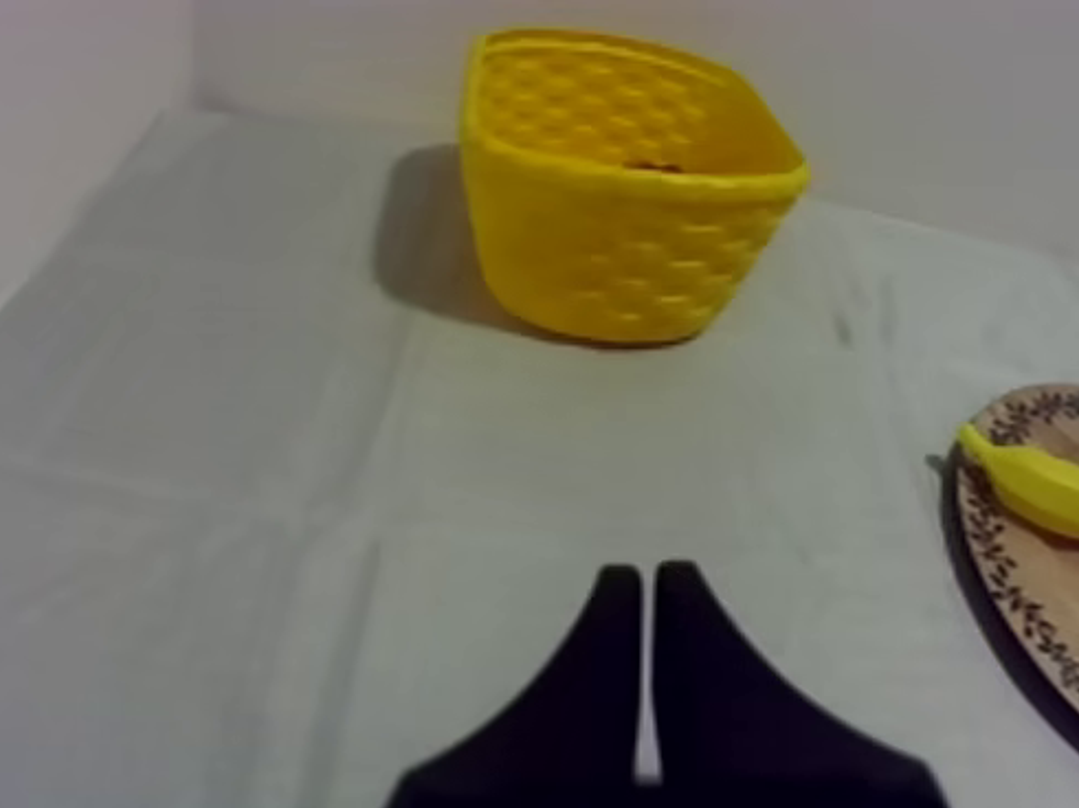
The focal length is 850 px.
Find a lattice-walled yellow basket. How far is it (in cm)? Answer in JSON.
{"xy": [633, 227], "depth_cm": 41.5}
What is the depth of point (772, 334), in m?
0.521
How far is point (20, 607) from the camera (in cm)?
27.6
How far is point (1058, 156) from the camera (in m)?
0.657
